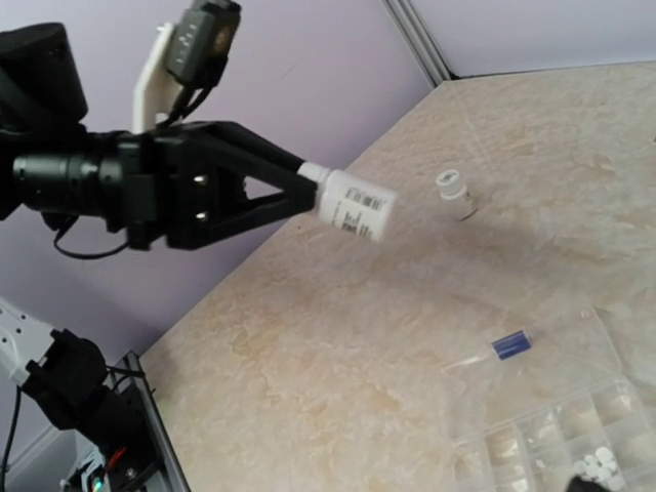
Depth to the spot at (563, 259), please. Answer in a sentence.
It's roughly 414 mm from the lens.
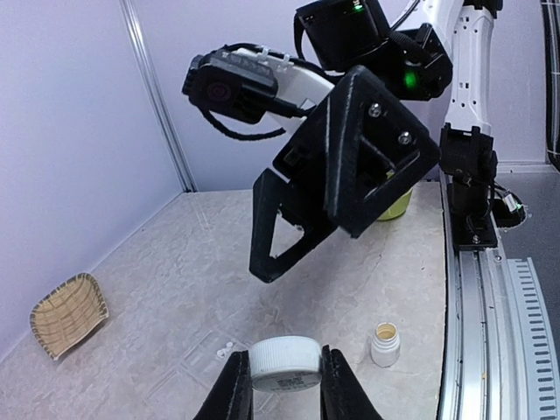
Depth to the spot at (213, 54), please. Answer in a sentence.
It's roughly 160 mm from the lens.
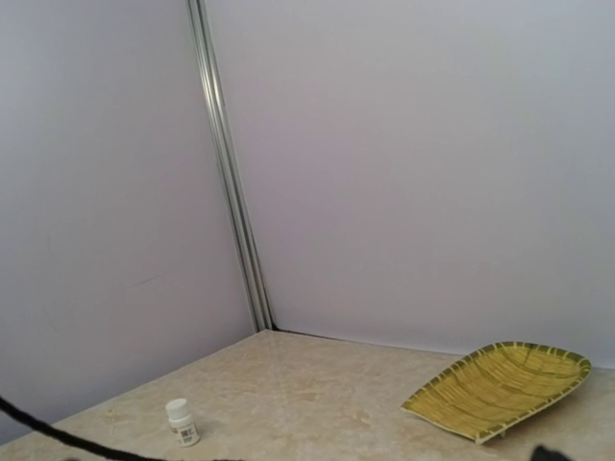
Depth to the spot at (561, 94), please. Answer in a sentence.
It's roughly 565 mm from the lens.
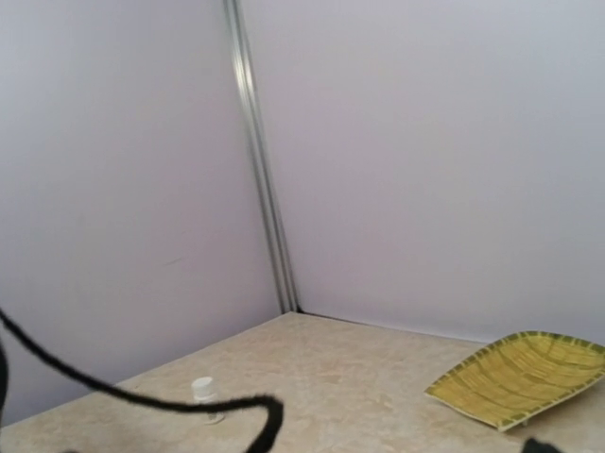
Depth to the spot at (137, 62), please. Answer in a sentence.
It's roughly 900 mm from the lens.
